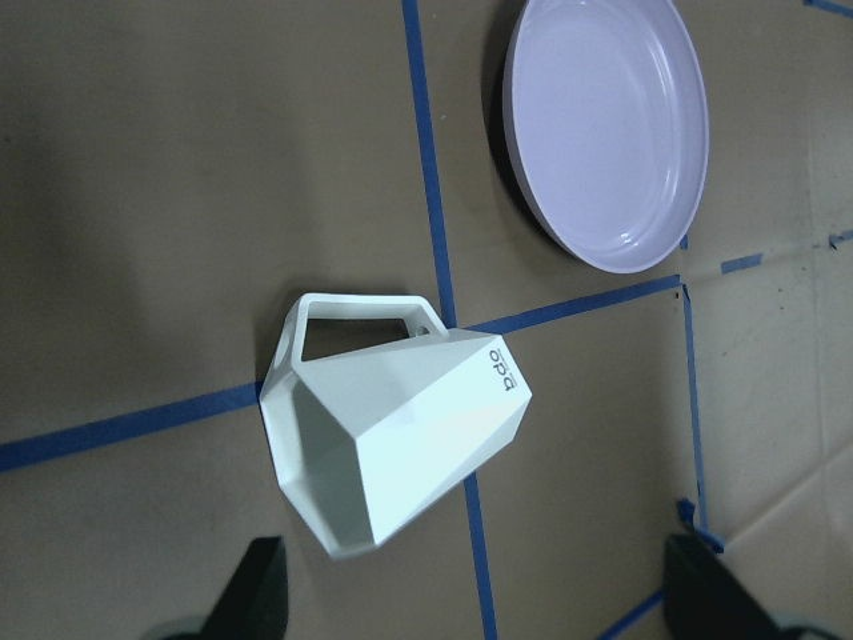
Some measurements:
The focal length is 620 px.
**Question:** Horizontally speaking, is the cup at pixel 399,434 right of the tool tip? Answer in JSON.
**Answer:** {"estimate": false}

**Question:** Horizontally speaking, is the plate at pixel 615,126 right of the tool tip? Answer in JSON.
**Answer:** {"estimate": true}

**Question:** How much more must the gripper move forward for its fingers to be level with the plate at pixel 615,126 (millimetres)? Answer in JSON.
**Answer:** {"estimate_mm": 279}

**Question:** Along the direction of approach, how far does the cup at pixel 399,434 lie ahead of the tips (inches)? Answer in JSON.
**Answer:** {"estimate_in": 3}

